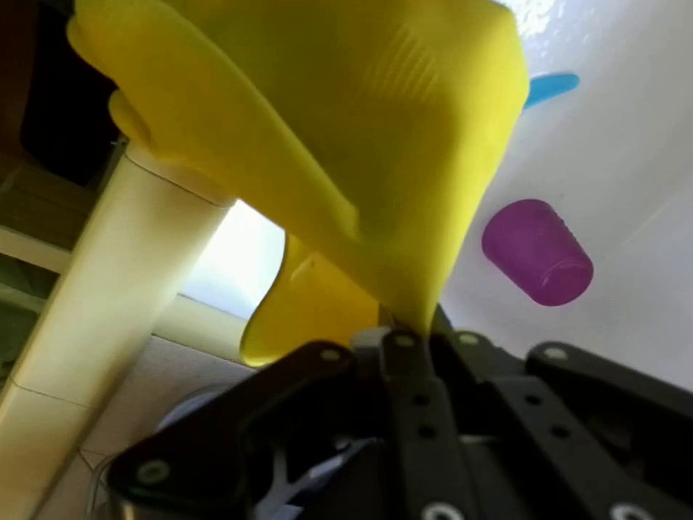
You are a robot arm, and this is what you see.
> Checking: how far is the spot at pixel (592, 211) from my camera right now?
Maybe 53.6 centimeters.
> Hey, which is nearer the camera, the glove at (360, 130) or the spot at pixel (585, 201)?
The glove at (360, 130) is closer to the camera.
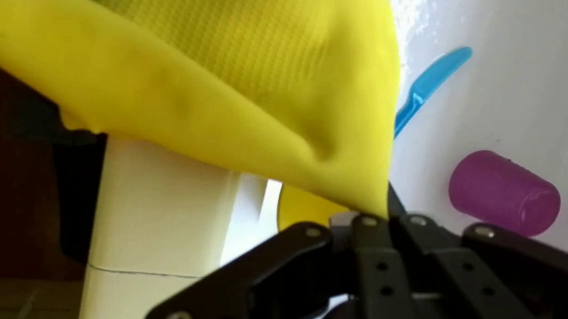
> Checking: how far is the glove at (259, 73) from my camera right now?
Maybe 14.8 centimeters.
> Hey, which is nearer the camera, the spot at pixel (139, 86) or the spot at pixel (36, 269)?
The spot at pixel (139, 86) is closer to the camera.
